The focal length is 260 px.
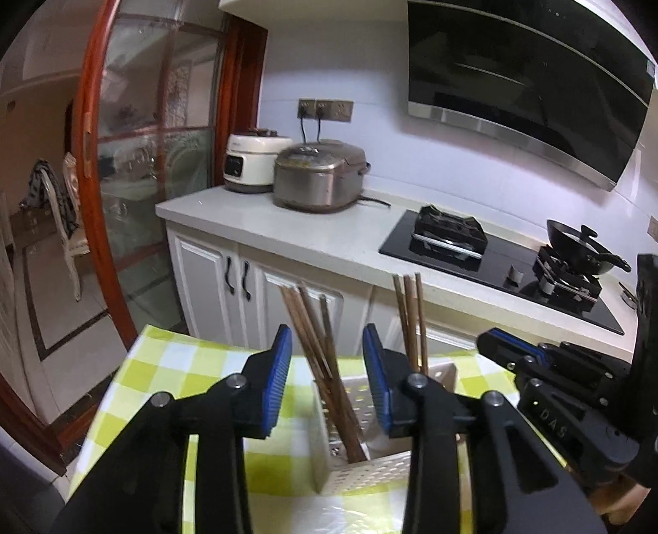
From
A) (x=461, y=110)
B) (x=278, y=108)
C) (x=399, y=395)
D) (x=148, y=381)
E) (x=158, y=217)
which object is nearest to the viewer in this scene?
(x=399, y=395)

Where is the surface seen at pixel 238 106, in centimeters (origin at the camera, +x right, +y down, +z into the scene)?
(-44.6, -79.5, 105.5)

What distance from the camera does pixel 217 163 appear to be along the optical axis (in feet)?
3.69

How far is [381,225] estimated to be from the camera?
2.471 feet

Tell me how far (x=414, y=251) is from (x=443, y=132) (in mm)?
578

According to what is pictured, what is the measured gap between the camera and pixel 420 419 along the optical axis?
0.07 metres

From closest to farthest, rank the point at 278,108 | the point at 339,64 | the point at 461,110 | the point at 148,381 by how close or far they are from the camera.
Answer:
the point at 148,381 → the point at 461,110 → the point at 339,64 → the point at 278,108

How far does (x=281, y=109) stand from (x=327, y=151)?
551mm

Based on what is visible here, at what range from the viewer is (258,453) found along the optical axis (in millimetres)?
251

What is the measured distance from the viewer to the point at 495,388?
1.184 ft

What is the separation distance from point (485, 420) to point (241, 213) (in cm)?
76.6

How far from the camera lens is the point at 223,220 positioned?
67.7 centimetres

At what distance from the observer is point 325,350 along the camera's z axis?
183mm

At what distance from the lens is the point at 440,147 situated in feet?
2.81

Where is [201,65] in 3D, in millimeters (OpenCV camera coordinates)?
(-576, -916, 801)

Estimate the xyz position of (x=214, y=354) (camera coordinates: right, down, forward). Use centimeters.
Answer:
(-18.8, 14.3, 38.3)

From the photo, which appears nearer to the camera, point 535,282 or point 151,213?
point 535,282

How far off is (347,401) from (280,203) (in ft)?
2.44

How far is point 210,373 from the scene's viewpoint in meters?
0.35

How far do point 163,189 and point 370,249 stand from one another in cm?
92.4

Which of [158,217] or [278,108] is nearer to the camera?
[158,217]

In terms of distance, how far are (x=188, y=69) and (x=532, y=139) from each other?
138.5cm

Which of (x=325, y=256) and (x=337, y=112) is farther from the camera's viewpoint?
(x=337, y=112)
